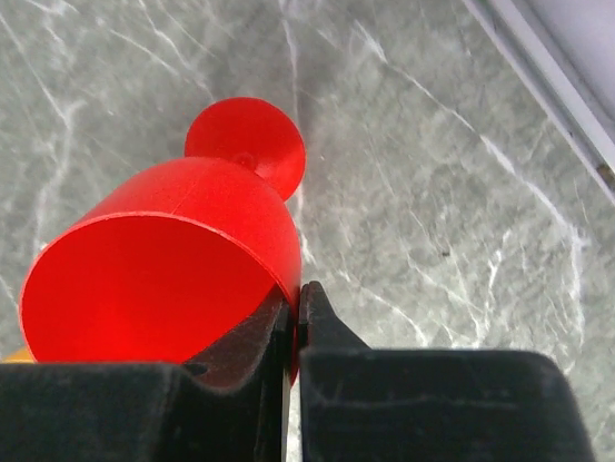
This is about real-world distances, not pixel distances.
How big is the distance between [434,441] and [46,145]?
0.363 meters

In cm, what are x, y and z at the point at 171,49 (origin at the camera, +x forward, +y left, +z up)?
(29.8, 9.2, 12.3)

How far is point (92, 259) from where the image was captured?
156 mm

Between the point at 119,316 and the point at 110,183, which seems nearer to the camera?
the point at 119,316

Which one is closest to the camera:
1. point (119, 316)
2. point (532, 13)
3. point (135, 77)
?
point (119, 316)

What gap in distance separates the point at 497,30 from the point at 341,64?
100 mm

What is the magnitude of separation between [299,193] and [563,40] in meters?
0.193

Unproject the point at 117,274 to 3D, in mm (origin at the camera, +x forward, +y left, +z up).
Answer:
(167, 72, -16)

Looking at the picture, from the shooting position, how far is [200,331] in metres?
0.181

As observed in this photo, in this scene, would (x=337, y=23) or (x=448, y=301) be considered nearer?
(x=337, y=23)

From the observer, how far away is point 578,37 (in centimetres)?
26.2

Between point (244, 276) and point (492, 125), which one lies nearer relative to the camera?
point (244, 276)

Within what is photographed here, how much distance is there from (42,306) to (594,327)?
12.87 inches

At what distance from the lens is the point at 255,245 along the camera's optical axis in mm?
122

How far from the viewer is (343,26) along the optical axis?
0.923ft

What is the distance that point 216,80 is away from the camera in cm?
29.8

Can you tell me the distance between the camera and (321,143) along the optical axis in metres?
0.297

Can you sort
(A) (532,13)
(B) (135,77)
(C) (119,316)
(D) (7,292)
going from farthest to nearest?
(D) (7,292)
(B) (135,77)
(A) (532,13)
(C) (119,316)

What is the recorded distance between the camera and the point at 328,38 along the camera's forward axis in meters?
0.284

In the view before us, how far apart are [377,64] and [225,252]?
0.567 feet

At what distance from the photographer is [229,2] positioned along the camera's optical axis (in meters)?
0.288

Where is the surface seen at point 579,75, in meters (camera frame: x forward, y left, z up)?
(0.270, -0.171, 0.098)
